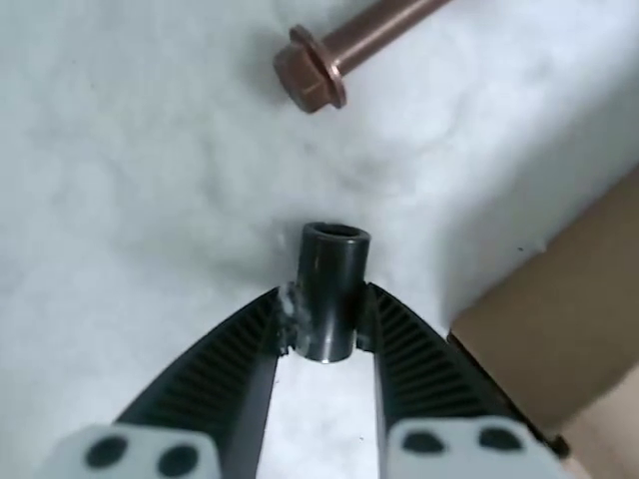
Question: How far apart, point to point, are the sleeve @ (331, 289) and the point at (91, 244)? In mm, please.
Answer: approximately 77 millimetres

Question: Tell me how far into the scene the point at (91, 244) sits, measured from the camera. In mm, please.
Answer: approximately 141 millimetres

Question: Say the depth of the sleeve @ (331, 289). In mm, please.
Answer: approximately 126 millimetres

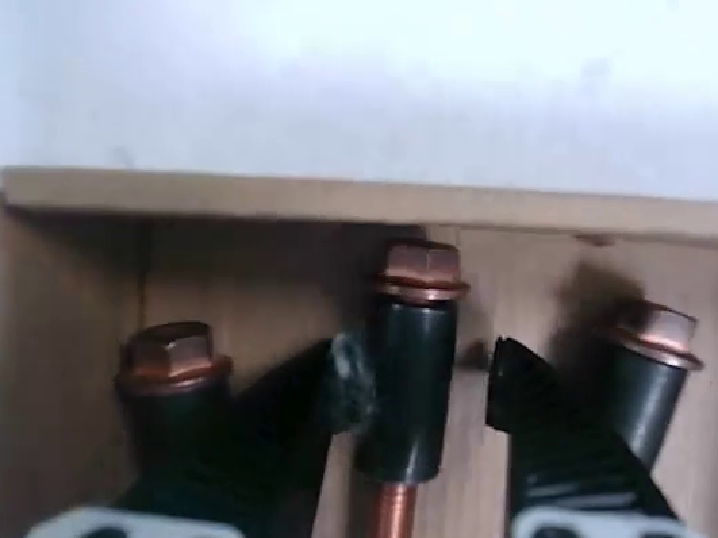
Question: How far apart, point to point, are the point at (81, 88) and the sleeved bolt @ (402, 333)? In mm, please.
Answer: approximately 82 millimetres

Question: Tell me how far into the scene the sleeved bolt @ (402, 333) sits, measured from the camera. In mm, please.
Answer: approximately 119 millimetres

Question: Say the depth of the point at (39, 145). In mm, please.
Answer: approximately 129 millimetres

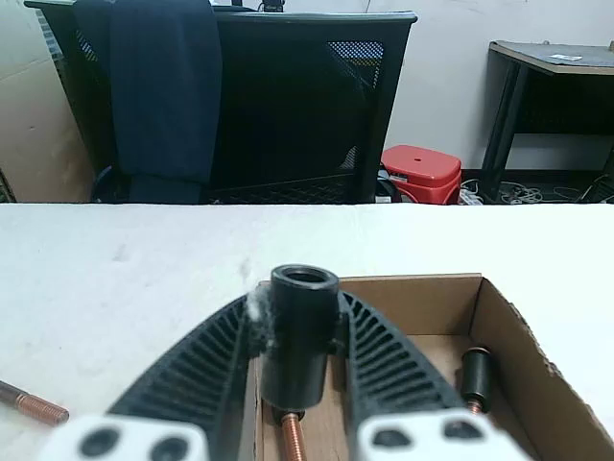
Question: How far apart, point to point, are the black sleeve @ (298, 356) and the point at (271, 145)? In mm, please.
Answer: approximately 607 millimetres

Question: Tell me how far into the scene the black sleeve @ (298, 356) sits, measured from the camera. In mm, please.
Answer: approximately 124 millimetres

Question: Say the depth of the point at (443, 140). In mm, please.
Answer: approximately 2991 millimetres

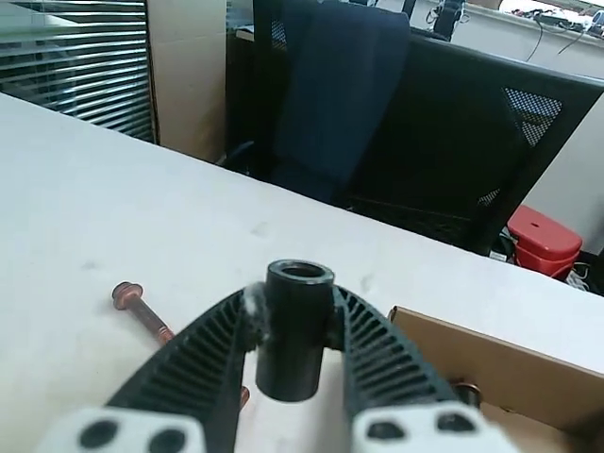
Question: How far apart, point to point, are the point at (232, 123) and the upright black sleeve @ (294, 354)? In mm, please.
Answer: approximately 2136 millimetres

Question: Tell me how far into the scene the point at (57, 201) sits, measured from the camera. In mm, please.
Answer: approximately 398 millimetres

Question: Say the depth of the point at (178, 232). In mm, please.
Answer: approximately 398 millimetres

